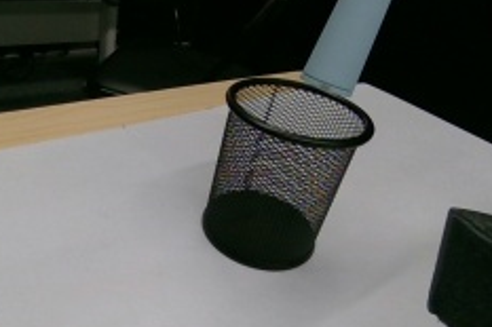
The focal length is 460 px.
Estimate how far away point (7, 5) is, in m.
1.50
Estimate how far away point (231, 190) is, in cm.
28.9
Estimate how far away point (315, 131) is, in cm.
31.8
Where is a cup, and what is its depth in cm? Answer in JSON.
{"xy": [281, 169], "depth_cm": 26.1}
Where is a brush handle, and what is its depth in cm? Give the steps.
Location: (353, 28)
Endpoints: (330, 17), (374, 35)
Apparent size = √((374 - 330)² + (35 - 17)²) = 48 px
True size ≈ 2.5 cm
Distance = focal length · true size / apparent size = 460 · 2.5 / 48 = 24.0 cm
